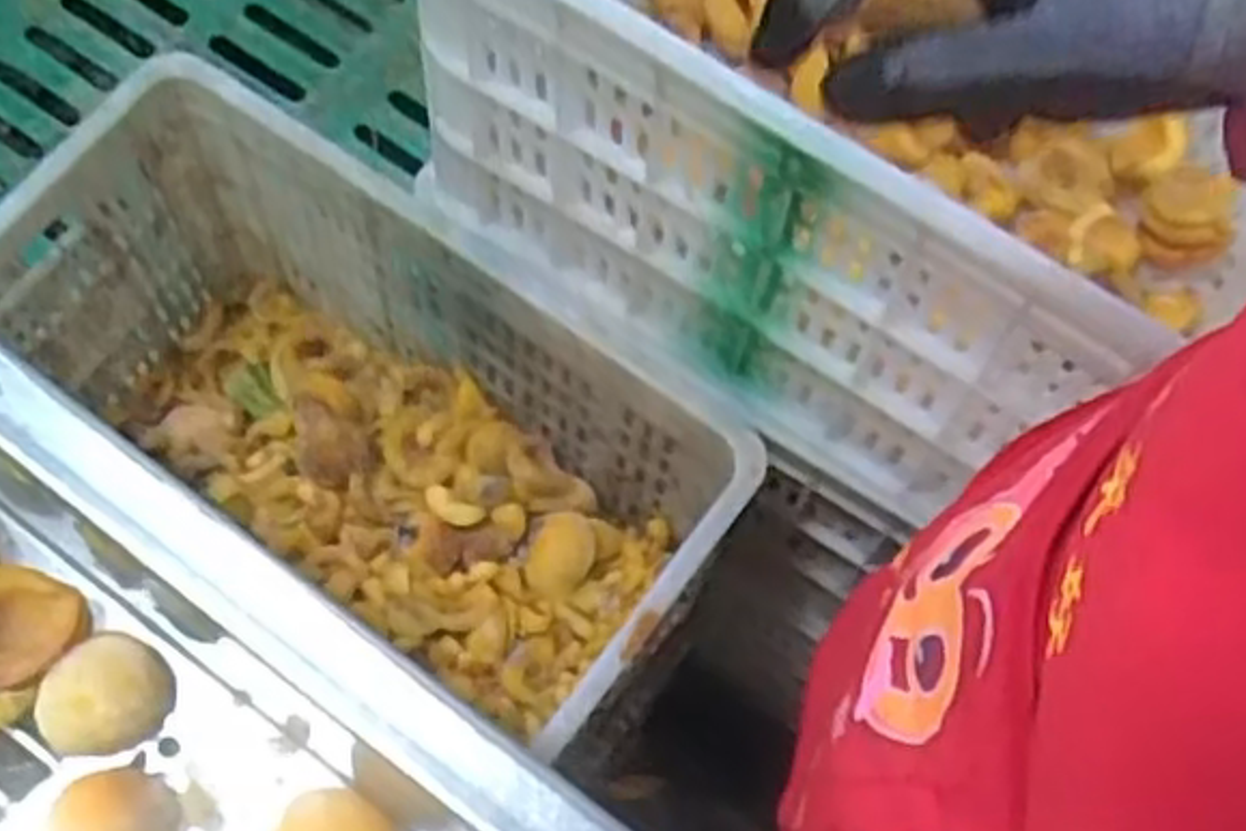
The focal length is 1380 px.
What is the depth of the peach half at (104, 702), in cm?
57.9
